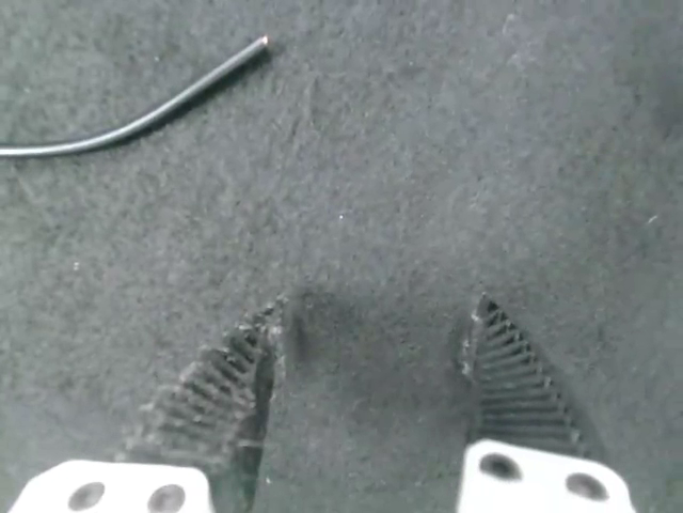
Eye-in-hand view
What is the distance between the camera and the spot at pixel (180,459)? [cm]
8.0 centimeters
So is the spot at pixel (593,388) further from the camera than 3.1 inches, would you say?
yes
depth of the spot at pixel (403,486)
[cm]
14.4 centimeters
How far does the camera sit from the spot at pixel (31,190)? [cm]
12.1 centimeters
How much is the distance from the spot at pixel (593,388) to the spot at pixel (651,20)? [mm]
100 millimeters
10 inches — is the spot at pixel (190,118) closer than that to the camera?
yes
